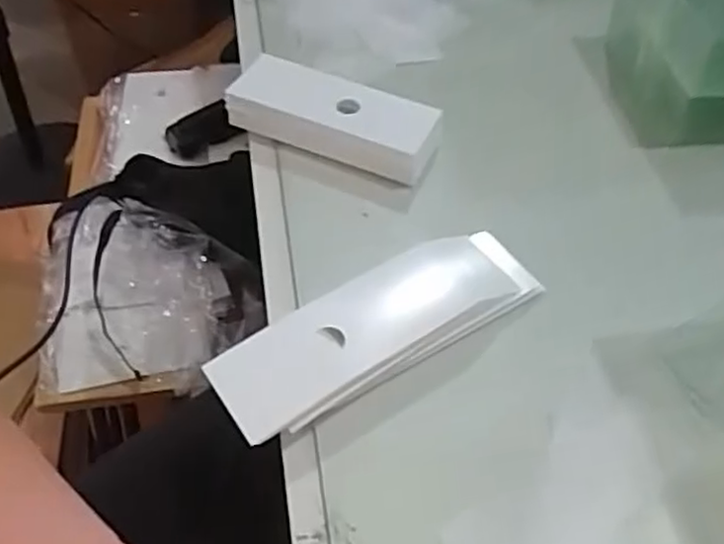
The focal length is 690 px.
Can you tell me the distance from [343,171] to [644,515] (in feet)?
0.93

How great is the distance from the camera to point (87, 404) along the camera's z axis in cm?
66.2

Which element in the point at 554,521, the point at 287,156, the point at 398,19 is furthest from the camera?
the point at 398,19

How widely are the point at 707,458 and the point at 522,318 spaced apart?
0.12 meters

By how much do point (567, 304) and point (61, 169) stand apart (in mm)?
1418

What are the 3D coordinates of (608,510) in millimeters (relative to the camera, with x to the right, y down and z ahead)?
(120, 116, 335)

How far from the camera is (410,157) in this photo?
452 millimetres

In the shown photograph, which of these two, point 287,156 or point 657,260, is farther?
point 287,156

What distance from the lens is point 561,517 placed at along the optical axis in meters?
0.33

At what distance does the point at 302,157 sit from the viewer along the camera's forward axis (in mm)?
490

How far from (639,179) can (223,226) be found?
1.190 ft

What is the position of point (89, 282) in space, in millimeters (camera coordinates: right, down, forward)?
(-282, 11, 709)

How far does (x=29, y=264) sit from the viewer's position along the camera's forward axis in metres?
1.01

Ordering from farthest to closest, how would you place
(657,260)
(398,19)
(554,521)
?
(398,19) > (657,260) > (554,521)

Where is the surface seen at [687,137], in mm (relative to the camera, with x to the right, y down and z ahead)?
(233, -96, 490)

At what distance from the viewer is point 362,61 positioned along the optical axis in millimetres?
557

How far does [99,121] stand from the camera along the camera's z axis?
96.0 cm

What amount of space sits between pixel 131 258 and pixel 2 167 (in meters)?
1.22

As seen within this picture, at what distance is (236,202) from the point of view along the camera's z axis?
64.7cm

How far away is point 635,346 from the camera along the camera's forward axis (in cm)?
39.8

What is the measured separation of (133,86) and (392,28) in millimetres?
453

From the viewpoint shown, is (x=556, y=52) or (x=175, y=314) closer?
(x=556, y=52)

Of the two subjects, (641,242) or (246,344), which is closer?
(246,344)
